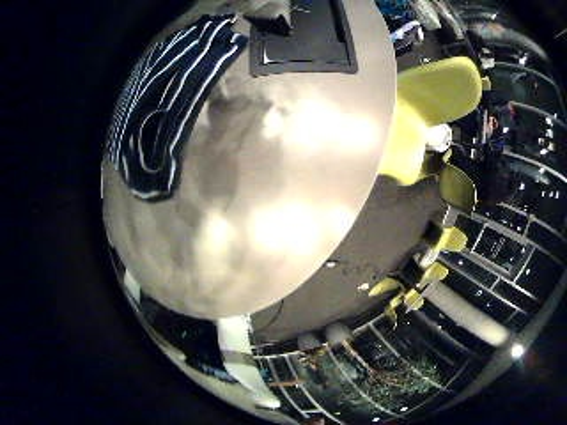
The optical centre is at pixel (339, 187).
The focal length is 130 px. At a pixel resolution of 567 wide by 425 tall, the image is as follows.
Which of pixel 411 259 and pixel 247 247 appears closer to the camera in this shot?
pixel 247 247

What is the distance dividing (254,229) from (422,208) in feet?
7.43

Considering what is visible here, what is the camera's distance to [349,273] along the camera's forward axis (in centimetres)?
150.5

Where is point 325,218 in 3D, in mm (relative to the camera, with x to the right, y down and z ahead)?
(-21, 45, 186)

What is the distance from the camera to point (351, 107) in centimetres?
15.8

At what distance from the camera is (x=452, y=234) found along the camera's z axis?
1925 millimetres

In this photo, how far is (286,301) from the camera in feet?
3.89

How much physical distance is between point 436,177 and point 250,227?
7.982 ft

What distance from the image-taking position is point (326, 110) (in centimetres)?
14.5

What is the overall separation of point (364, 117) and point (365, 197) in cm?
12.2

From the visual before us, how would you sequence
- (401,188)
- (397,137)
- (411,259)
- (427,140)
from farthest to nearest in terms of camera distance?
(411,259)
(401,188)
(427,140)
(397,137)

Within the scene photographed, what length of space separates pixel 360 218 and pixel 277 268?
1.16 m

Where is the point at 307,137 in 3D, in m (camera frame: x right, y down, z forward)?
(-0.037, -0.057, 0.144)

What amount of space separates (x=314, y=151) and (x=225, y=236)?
5.99 inches

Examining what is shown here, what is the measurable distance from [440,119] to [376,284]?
2.55 metres

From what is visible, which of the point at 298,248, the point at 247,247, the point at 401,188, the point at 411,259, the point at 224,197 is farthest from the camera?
the point at 411,259

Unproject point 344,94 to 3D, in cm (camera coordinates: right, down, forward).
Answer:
(0.6, -11.8, 14.8)

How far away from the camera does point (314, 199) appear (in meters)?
0.17

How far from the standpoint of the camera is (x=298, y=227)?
16.9cm

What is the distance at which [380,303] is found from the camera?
258.1 centimetres

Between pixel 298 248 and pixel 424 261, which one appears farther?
pixel 424 261

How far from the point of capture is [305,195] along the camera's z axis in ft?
0.53

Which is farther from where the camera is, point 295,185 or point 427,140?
point 427,140
